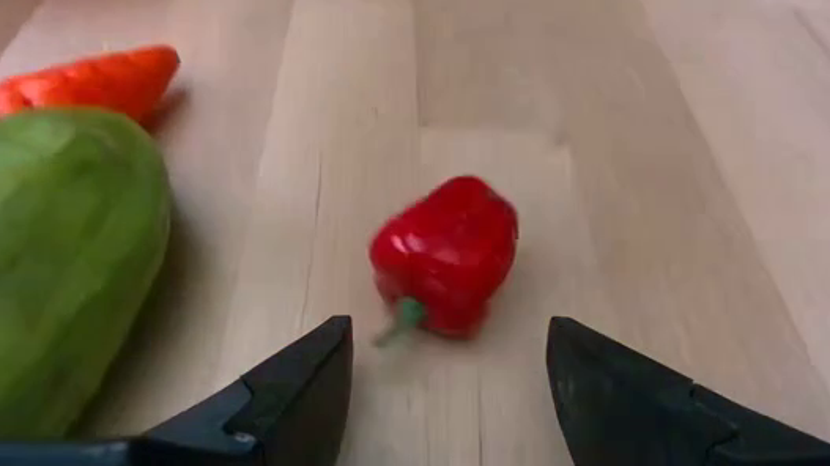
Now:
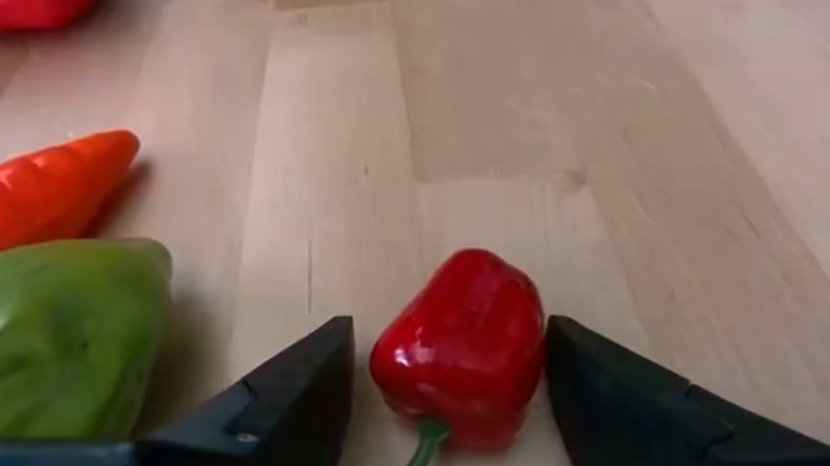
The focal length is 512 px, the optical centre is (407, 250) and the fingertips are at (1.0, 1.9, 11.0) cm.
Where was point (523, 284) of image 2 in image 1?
[505, 207]
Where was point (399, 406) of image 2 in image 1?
[388, 285]
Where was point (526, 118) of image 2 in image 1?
[522, 87]
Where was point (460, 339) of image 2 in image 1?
[446, 239]
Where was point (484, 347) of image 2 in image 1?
[465, 248]
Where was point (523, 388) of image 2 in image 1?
[490, 285]
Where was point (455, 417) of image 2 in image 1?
[433, 299]
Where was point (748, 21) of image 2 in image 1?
[729, 33]
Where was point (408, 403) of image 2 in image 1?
[396, 281]
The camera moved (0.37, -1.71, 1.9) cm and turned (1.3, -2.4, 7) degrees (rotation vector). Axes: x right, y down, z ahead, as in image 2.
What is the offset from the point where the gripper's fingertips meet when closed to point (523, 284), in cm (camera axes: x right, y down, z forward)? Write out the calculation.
Match in image 1: (505, 207)
Lens distortion: small
Without the rotation = (505, 207) rotated by (-1.3, 2.4, -7) degrees = (522, 205)
Disparity in y = 205 - 284 = -79 px
Pixels from centre = 205 - 250 = -45 px
Depth = (focal length * move down - pixels from centre * move ahead) / disparity = (512 * (-1.71) - (-45) * 1.9) / (-79) = (-875.52 - (-85.5)) / (-79) = -790.02 / (-79) = 10.0 cm
Right of the camera = (x - centre x) * depth / focal length = (523 - 407) * 10.0 / 512 = 2.3 cm
Down from the camera = (y - centre y) * depth / focal length = (284 - 250) * 10.0 / 512 = 0.7 cm
From the fingertips = (right, down, depth) - fingertips = (2.3, 0.7, 10.0) - (1.0, 1.9, 11.0) = (1.3, -1.2, -1.0) cm
Would the fingertips close on that exact spot? maybe
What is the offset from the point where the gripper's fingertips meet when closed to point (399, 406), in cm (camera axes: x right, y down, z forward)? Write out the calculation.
Match in image 1: (388, 285)
Lens distortion: small
Without the rotation = (388, 285) rotated by (-1.3, 2.4, -7) degrees = (415, 297)
Disparity in y = 297 - 406 = -109 px
Pixels from centre = 297 - 250 = 47 px
Depth = (focal length * move down - pixels from centre * move ahead) / disparity = (512 * (-1.71) - 47 * 1.9) / (-109) = (-875.52 - 89.3) / (-109) = -964.82 / (-109) = 8.9 cm
Right of the camera = (x - centre x) * depth / focal length = (399 - 407) * 8.9 / 512 = -0.1 cm
Down from the camera = (y - centre y) * depth / focal length = (406 - 250) * 8.9 / 512 = 2.7 cm
From the fingertips = (right, down, depth) - fingertips = (-0.1, 2.7, 8.9) - (1.0, 1.9, 11.0) = (-1.1, 0.8, -2.1) cm
Would the fingertips close on that exact spot? yes
